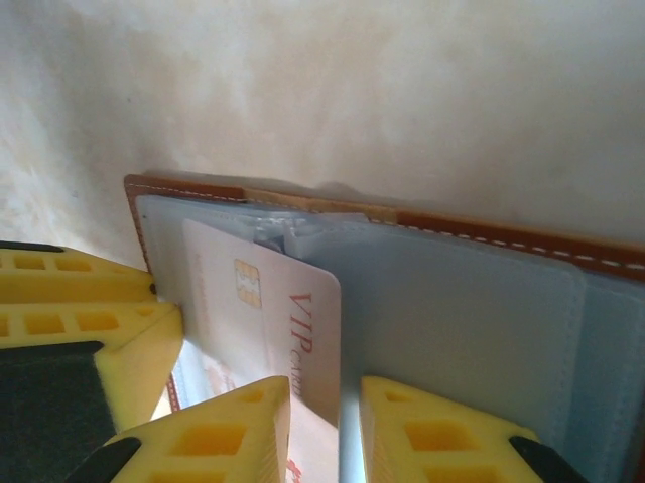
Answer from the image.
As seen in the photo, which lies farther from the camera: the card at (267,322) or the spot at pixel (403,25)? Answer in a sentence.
Of the card at (267,322) and the spot at pixel (403,25), the more distant from the viewpoint is the card at (267,322).
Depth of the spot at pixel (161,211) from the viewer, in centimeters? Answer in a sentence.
The spot at pixel (161,211) lies at roughly 12.0 cm from the camera.
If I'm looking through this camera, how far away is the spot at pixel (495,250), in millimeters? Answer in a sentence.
The spot at pixel (495,250) is at a depth of 67 mm.
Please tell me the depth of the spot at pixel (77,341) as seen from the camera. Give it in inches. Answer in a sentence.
The spot at pixel (77,341) appears at a camera distance of 3.7 in.
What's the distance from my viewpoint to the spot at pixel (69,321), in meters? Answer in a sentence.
Relative to the camera, the spot at pixel (69,321) sits at a depth of 0.100 m.
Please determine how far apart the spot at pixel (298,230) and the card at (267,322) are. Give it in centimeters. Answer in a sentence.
The Euclidean distance from the spot at pixel (298,230) to the card at (267,322) measures 2.8 cm.
